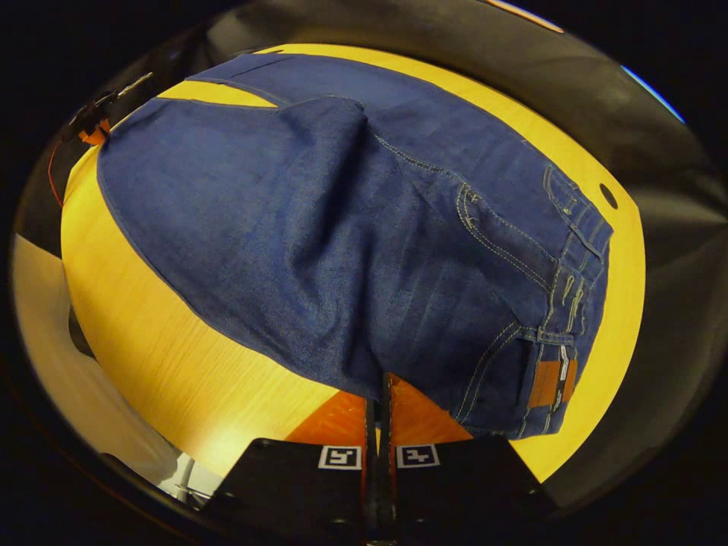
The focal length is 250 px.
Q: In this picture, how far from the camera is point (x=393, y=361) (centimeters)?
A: 13.2 cm
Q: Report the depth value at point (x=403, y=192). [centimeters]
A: 16.7 cm
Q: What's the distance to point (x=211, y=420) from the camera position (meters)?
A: 0.120 m
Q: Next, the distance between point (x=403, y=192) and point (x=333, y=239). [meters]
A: 0.065 m
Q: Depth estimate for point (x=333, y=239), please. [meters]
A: 0.151 m
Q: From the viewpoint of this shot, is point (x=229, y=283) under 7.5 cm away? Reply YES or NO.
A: NO
